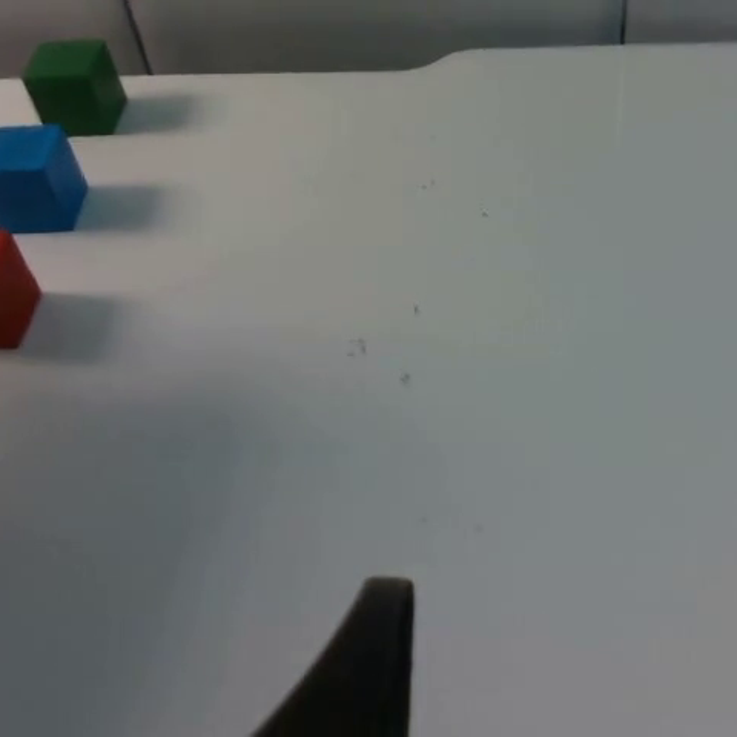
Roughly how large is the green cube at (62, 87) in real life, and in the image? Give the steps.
Actual size: about 6.8 cm
Opposite edges: (26, 87), (122, 87)
Size in pixels = 122 - 26 = 96 px
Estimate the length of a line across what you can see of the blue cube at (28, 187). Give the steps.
Actual size: about 6.8 cm
Opposite edges: (24, 126), (31, 231)
Size in pixels = sqrt((31 - 24)^2 + (231 - 126)^2) = 105 px
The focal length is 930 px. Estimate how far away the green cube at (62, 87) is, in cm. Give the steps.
Distance from the camera = focal length * actual size / size in pixels = 930 * 6.8 / 96 = 65.9 cm
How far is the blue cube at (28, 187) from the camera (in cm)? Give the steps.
Distance from the camera = focal length * actual size / size in pixels = 930 * 6.8 / 105 = 60.2 cm
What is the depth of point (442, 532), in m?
0.46
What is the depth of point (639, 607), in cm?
42.5
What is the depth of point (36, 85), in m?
0.67
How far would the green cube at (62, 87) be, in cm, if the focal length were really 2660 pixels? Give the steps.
Distance from the camera = focal length * actual size / size in pixels = 2660 * 6.8 / 96 = 188.4 cm
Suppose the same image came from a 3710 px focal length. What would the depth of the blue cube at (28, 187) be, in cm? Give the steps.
Distance from the camera = focal length * actual size / size in pixels = 3710 * 6.8 / 105 = 240.3 cm
